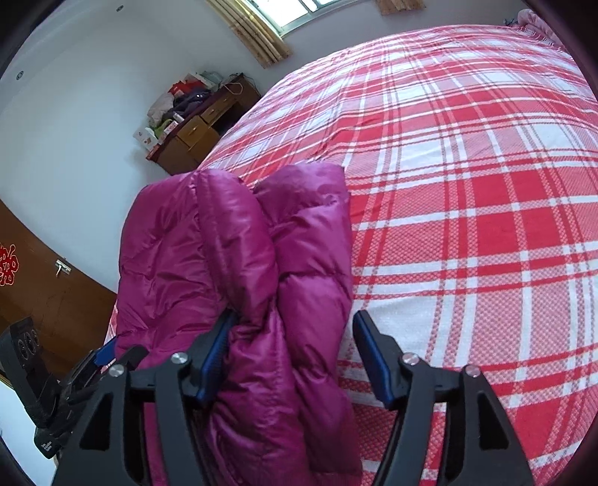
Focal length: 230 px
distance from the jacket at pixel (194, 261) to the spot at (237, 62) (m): 2.51
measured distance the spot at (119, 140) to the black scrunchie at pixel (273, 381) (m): black scrunchie not visible
